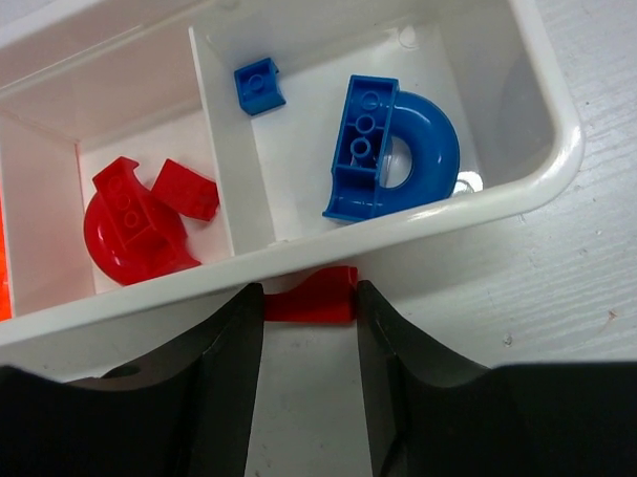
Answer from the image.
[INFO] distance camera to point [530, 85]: 0.091m
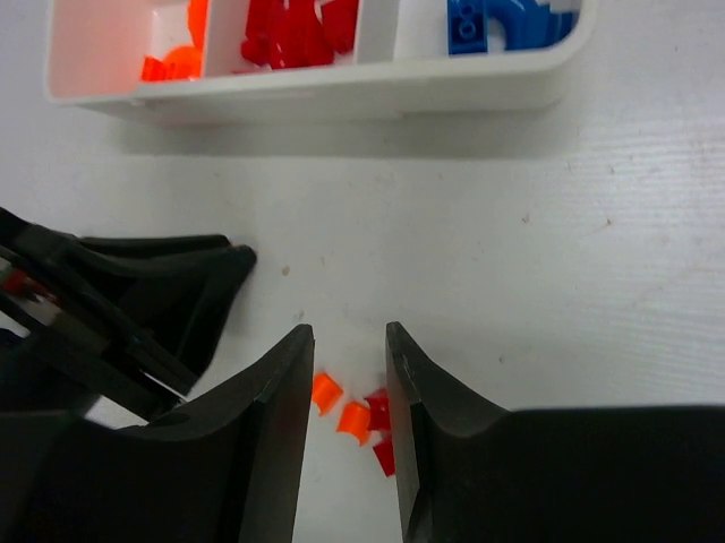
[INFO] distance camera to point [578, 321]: 0.188m
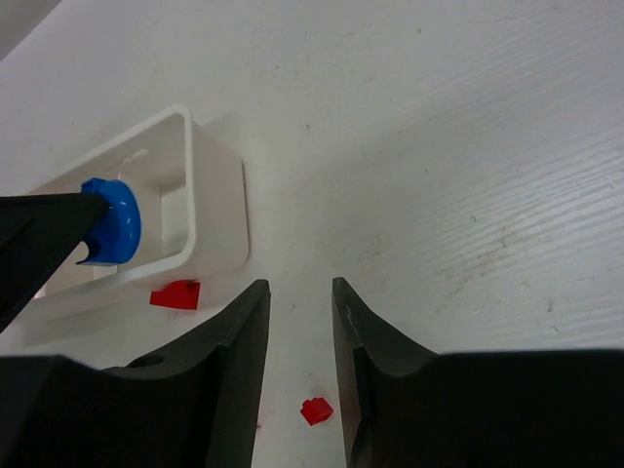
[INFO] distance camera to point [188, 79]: 0.325m
